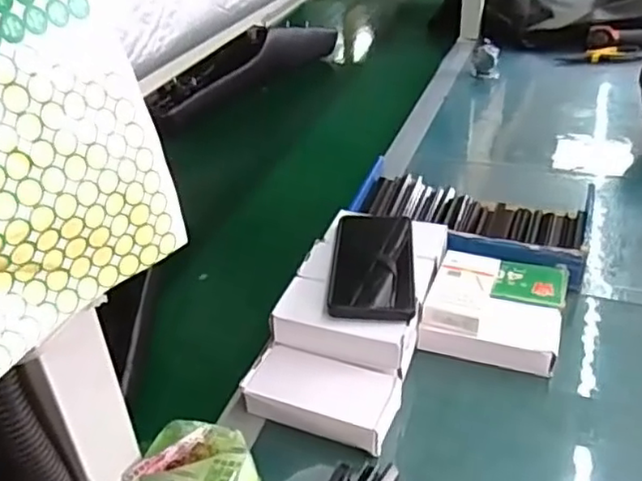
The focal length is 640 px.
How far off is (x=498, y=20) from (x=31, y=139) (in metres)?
1.387

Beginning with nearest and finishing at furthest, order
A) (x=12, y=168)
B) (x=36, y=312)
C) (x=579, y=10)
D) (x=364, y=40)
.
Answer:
(x=12, y=168) < (x=36, y=312) < (x=579, y=10) < (x=364, y=40)

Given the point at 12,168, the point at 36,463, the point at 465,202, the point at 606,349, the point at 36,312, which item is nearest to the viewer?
the point at 12,168

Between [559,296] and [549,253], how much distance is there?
59mm

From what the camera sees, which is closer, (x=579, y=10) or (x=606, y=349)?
(x=606, y=349)

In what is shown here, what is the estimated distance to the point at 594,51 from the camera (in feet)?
4.302

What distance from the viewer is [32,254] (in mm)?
257

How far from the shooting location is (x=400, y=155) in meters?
1.015

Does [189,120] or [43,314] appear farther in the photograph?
[189,120]

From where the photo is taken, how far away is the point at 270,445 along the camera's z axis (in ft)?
1.791

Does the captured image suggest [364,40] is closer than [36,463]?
No

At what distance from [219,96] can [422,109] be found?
0.366 metres

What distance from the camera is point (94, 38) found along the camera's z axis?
10.56 inches

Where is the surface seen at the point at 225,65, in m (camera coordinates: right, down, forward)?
(-0.182, -0.336, 1.222)

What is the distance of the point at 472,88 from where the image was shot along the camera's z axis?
1.303 m

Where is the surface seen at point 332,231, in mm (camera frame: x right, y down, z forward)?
(12, -9, 691)

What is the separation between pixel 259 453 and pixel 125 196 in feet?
1.074

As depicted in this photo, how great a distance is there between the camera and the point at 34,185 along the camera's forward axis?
9.74 inches

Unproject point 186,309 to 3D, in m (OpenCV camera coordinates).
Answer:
(-0.178, 0.092, 0.842)

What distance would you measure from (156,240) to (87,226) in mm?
43

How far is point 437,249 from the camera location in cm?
67.3

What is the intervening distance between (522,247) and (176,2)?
466mm
